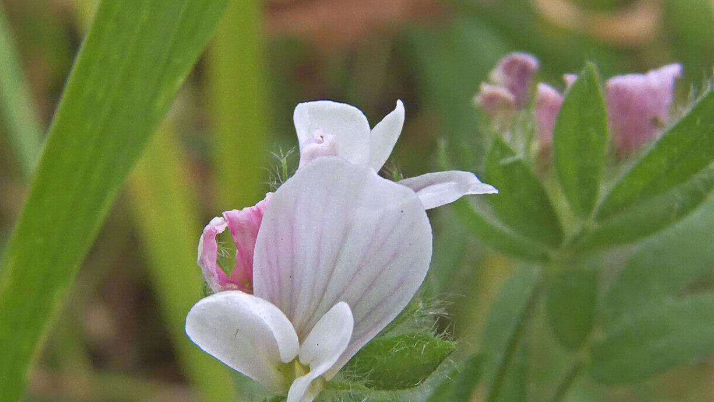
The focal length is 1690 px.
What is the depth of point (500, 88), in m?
0.105
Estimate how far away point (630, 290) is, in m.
0.112
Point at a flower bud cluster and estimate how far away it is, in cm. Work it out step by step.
Location: (620, 102)
Edge pixels: (477, 94), (669, 109)
Apparent size = √((669 − 477)² + (109 − 94)²) = 193 px
Actual size ≈ 1.2 cm
Depth = focal length × actual size / apparent size = 1690 × 1.2 / 193 = 10.5 cm
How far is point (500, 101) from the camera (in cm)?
10.6
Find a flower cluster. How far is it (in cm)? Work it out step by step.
Location: (320, 255)
Edge pixels: (243, 370), (403, 114)
Apparent size = √((403 − 243)² + (370 − 114)²) = 302 px
Actual size ≈ 1.6 cm
Depth = focal length × actual size / apparent size = 1690 × 1.6 / 302 = 9.0 cm
